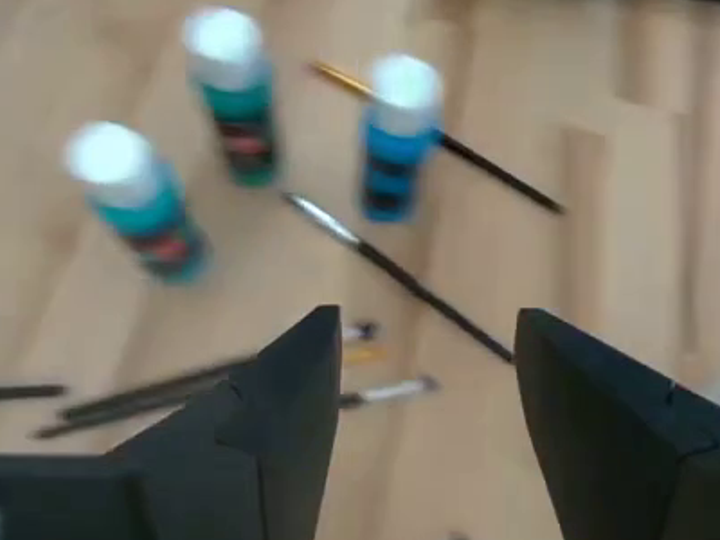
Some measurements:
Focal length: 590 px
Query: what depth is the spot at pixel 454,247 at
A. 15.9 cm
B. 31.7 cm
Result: B. 31.7 cm
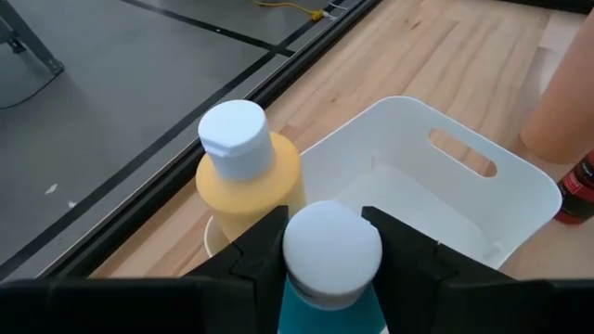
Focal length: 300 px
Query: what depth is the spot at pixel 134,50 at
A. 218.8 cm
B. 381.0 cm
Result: A. 218.8 cm
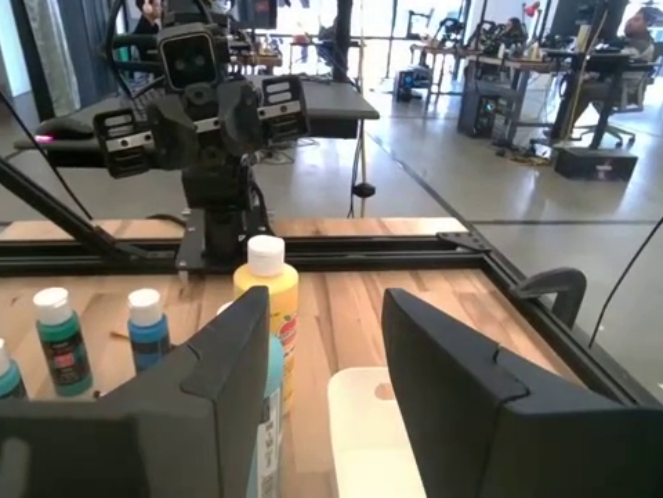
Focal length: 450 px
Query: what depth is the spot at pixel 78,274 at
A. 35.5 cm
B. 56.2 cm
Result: B. 56.2 cm
